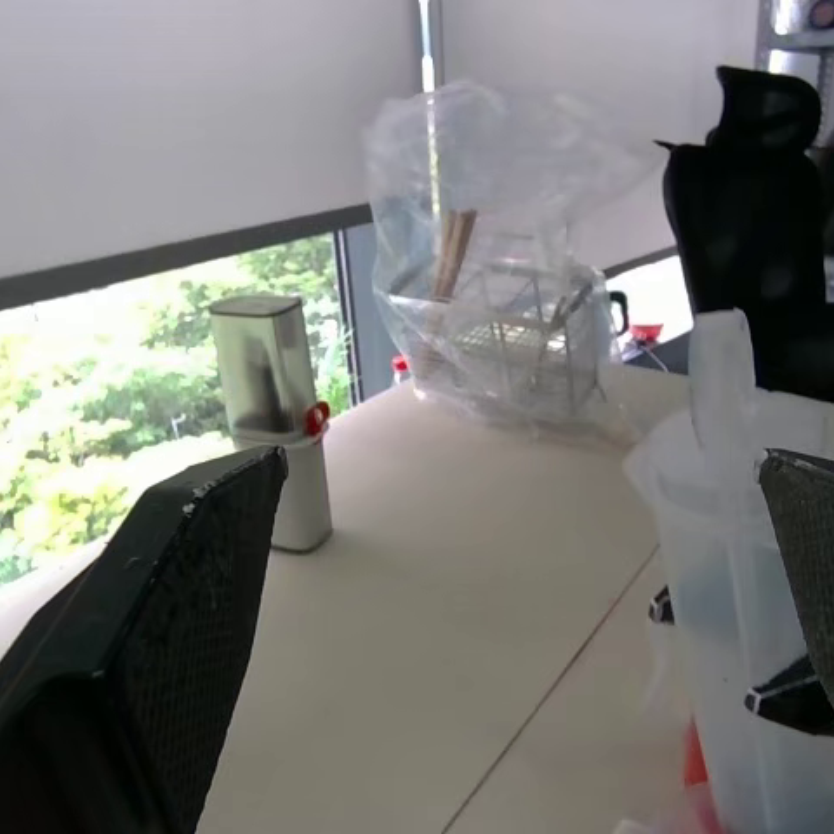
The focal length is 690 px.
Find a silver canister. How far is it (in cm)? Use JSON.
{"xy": [268, 383], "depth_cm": 49.6}
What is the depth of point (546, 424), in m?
0.682
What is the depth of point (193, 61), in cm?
75.6
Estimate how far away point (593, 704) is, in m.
0.390
